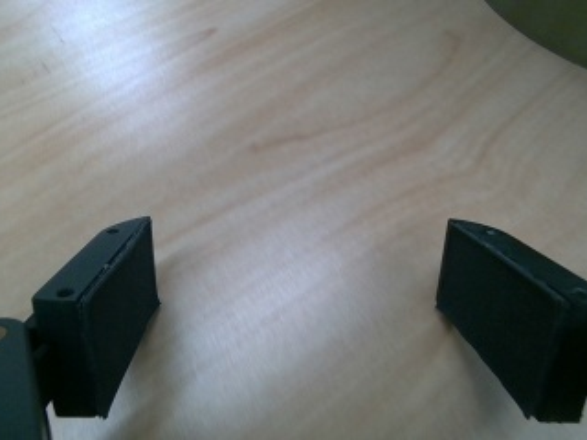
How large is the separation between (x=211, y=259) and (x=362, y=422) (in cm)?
5.5

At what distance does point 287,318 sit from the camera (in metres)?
0.10

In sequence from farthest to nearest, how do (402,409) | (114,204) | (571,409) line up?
(114,204)
(402,409)
(571,409)

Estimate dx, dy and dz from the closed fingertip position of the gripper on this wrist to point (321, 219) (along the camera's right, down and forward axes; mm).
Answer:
(7, -8, 3)

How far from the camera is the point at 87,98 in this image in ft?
0.44

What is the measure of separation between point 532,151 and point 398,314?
75 mm

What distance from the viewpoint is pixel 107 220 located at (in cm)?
11.2

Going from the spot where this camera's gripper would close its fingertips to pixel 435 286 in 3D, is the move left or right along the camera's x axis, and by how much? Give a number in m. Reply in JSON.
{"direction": "right", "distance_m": 0.037}

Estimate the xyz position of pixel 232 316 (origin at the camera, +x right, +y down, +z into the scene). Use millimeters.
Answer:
(-16, 25, 101)

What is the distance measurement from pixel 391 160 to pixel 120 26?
11.8cm

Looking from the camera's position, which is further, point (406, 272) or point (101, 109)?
point (101, 109)

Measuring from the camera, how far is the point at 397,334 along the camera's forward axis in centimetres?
10.2

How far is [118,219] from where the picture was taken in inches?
4.41

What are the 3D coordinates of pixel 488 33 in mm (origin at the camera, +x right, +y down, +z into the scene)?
(77, -73, 162)

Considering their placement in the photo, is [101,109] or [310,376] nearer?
[310,376]

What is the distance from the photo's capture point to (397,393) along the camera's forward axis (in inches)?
3.77

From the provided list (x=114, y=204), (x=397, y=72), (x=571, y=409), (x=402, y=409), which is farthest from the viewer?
(x=397, y=72)

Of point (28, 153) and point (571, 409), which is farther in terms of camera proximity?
point (28, 153)

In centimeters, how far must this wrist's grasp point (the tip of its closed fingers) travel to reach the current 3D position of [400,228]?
3.1

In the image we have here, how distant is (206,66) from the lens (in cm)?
14.4

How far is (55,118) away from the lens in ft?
0.42

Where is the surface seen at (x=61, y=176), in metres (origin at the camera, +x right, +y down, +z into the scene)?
(-0.072, -0.013, 0.118)

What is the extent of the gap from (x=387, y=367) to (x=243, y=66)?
11.1cm

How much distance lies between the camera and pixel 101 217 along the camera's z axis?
0.368ft

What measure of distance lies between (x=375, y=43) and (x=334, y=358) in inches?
4.68

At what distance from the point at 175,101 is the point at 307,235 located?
0.220ft

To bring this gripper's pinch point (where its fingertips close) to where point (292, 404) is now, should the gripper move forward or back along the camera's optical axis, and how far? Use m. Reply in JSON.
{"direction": "back", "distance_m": 0.021}
